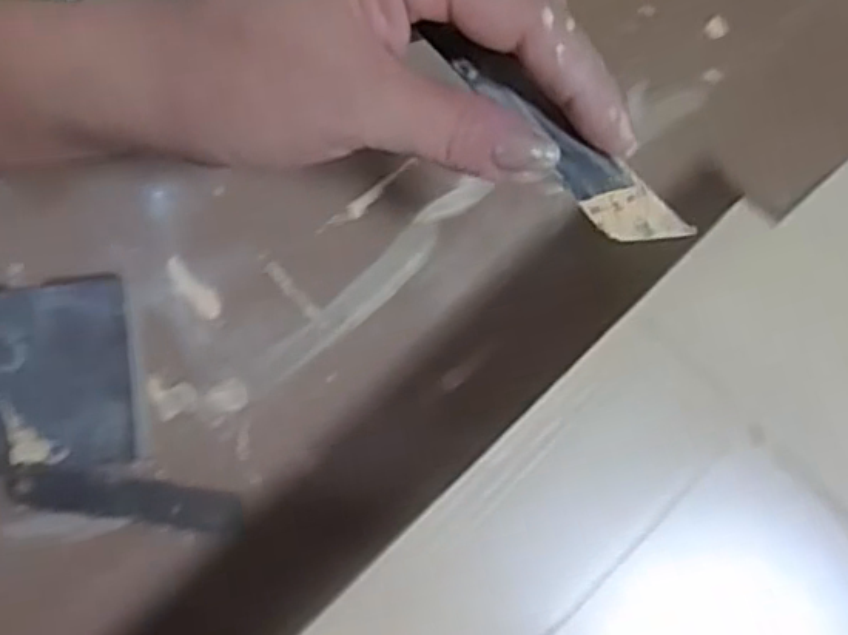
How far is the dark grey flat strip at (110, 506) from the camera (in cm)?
35.3
